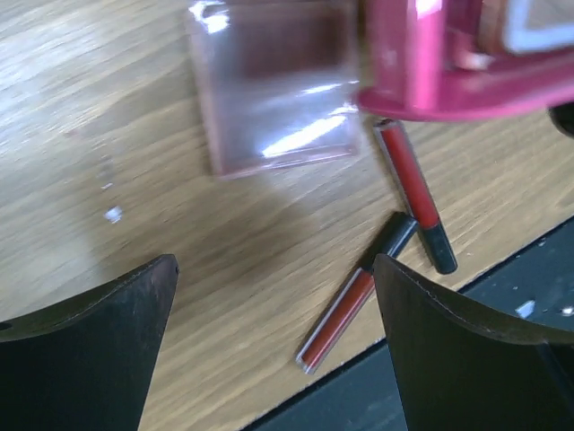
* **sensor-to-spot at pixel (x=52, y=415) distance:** 7 centimetres
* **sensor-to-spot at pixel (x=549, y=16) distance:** 9 centimetres
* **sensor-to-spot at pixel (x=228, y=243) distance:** 17 centimetres
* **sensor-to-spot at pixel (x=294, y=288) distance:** 19 centimetres
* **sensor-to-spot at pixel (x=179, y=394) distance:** 19 centimetres
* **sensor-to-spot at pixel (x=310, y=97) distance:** 16 centimetres
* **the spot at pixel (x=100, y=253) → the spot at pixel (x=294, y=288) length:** 10 centimetres
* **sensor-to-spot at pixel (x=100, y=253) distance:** 15 centimetres
